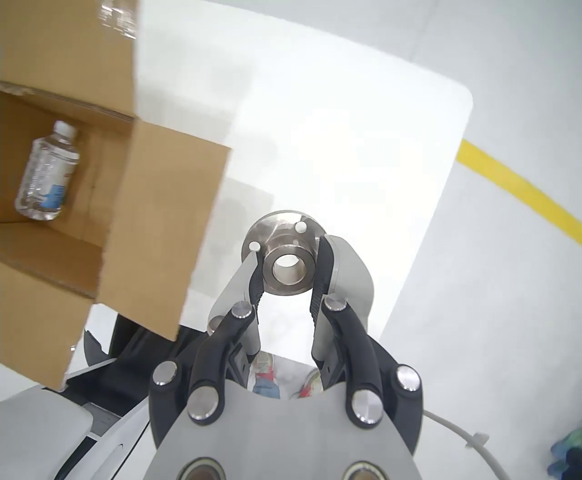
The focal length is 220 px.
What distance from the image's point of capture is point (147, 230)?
0.844 feet

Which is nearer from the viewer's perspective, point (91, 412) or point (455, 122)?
point (455, 122)

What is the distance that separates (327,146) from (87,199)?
1.549 ft

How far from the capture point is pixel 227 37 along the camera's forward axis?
1.203 ft

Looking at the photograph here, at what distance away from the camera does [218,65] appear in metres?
0.375

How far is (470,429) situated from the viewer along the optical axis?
117.5 centimetres

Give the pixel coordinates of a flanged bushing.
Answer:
(277, 233)

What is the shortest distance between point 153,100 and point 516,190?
1540 mm

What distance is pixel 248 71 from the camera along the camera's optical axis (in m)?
0.375

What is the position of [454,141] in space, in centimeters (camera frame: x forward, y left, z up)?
(38.8, -30.8, 19.5)

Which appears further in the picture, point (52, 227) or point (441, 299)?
point (441, 299)

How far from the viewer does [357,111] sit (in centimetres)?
38.3

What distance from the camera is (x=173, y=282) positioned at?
260mm

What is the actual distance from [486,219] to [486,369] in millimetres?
792

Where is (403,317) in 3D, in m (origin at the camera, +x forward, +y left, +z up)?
(1.091, -0.575, -0.354)

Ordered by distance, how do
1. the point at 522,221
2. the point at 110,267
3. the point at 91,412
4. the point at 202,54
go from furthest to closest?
the point at 522,221 > the point at 91,412 > the point at 202,54 > the point at 110,267

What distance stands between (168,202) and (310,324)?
333 mm

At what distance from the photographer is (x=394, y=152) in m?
0.394
